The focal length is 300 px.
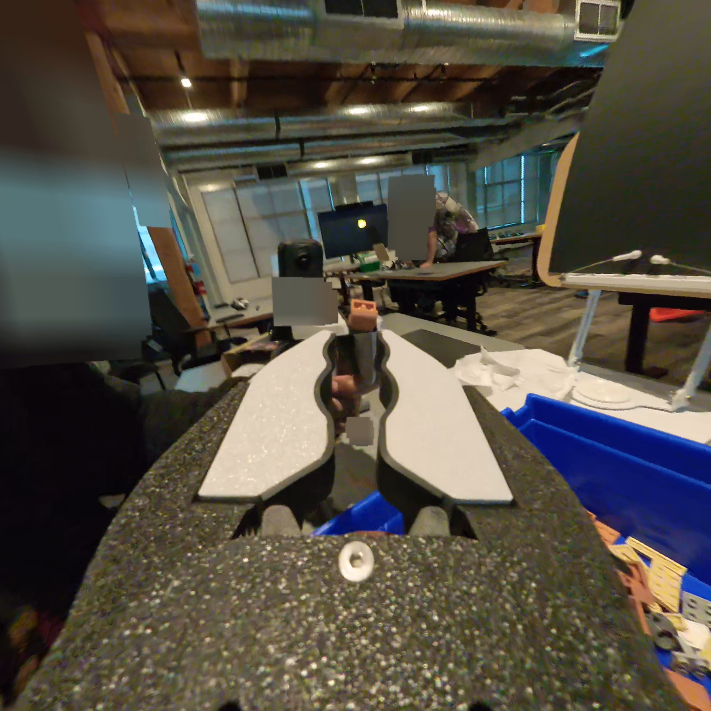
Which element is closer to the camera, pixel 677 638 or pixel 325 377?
pixel 325 377

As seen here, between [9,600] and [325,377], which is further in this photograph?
[9,600]

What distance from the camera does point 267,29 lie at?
2.138 m

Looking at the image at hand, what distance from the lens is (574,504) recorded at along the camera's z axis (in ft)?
0.206

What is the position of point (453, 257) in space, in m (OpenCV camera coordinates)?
(1.094, -1.094, 3.331)

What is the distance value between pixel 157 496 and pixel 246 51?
131.03 inches

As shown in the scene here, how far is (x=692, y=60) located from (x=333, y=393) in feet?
1.823

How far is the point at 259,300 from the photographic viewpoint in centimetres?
288.6

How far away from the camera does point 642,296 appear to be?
4.531ft

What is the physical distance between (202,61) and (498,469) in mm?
5260

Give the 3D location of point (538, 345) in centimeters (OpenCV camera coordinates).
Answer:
(155.3, -8.3, 253.0)

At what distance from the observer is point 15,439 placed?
212 millimetres

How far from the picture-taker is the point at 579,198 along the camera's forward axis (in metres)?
0.454

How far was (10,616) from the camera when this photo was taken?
0.198 m

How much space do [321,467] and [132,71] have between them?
5457 millimetres

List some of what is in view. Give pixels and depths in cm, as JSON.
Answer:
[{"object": "blue bin", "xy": [615, 461], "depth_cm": 23.6}, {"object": "brick", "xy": [363, 315], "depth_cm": 18.1}]

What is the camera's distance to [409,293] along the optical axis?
3.700 m

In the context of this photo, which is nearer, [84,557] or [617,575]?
[617,575]
